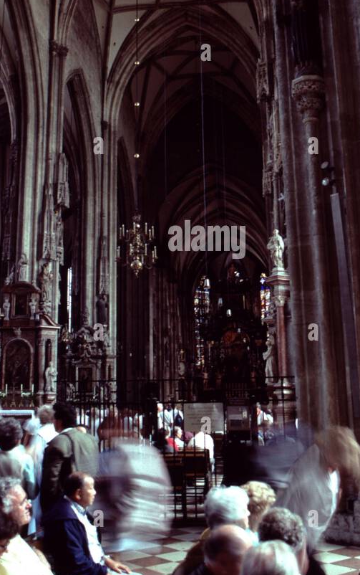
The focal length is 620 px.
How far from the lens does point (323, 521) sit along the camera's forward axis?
11.8 ft

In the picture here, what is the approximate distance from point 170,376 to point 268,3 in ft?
75.2

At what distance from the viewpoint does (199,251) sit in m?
46.5

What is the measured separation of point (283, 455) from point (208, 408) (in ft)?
18.1

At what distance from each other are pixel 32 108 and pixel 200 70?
13.1 m

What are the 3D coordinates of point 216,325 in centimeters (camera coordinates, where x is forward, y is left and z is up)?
(4132, -243, -252)

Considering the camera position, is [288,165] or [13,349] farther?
[13,349]

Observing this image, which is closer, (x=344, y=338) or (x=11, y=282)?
(x=344, y=338)

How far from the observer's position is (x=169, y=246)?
34327mm

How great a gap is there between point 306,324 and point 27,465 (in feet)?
12.3

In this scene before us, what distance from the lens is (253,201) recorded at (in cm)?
3760

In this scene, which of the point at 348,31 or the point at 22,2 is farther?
the point at 22,2

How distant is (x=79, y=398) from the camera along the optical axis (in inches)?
540

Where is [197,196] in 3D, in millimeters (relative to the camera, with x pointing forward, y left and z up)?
(38712, -1081, 5651)

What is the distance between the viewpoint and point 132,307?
3006cm

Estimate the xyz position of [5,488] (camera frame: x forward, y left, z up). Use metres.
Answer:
(2.87, 0.78, -0.90)

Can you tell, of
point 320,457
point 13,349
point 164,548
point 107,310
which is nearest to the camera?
point 320,457

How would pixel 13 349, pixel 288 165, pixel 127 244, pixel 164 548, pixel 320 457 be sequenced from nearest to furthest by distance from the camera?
pixel 320 457 → pixel 164 548 → pixel 288 165 → pixel 13 349 → pixel 127 244

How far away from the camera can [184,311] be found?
45.3 metres

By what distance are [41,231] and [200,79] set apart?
1585 centimetres

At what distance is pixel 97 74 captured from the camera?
79.3 ft

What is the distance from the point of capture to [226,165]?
117 ft

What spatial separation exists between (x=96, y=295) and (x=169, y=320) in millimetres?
14895
